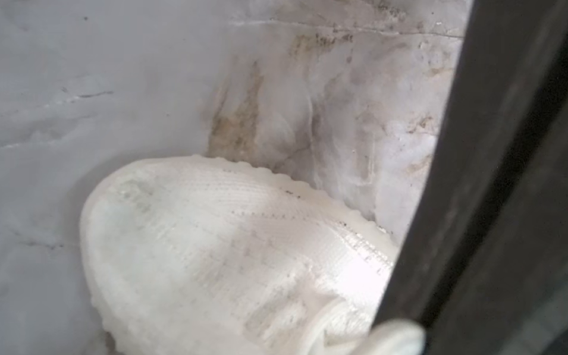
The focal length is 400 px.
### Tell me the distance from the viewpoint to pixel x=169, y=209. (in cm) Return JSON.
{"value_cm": 15.0}

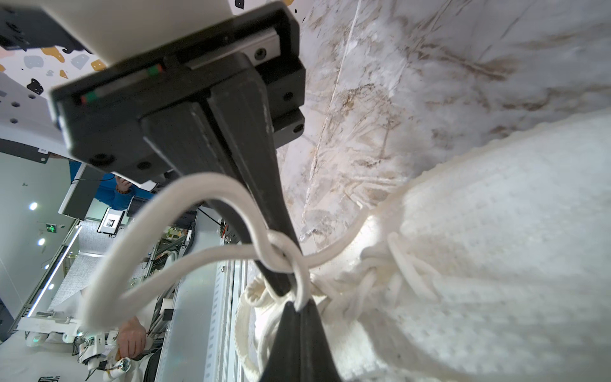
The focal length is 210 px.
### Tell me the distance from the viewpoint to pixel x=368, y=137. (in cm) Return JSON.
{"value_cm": 19.6}

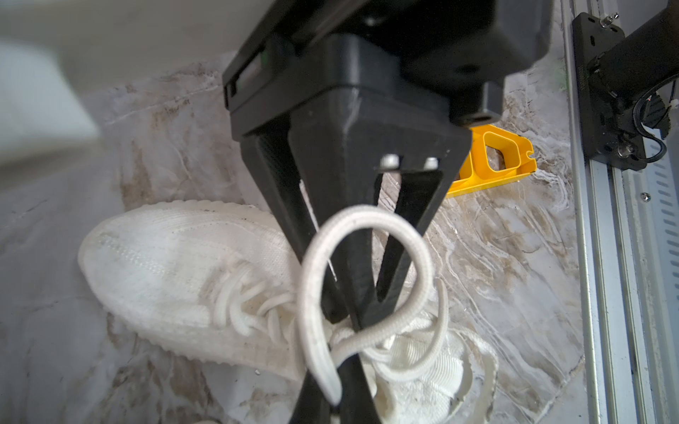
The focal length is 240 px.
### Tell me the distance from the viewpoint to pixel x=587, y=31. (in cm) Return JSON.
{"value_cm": 29.7}

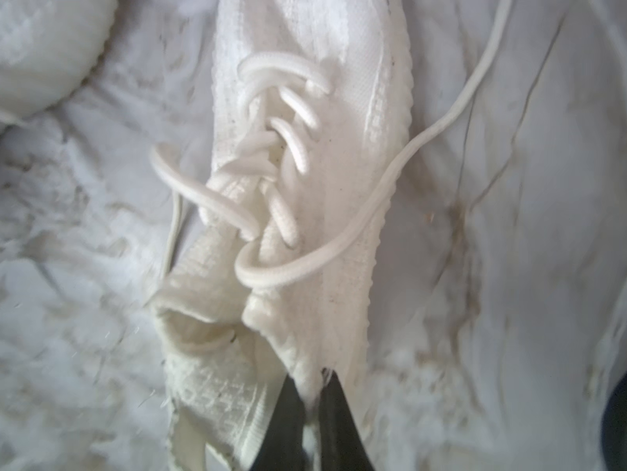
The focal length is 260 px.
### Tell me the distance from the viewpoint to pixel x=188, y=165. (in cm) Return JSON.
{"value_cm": 14.8}

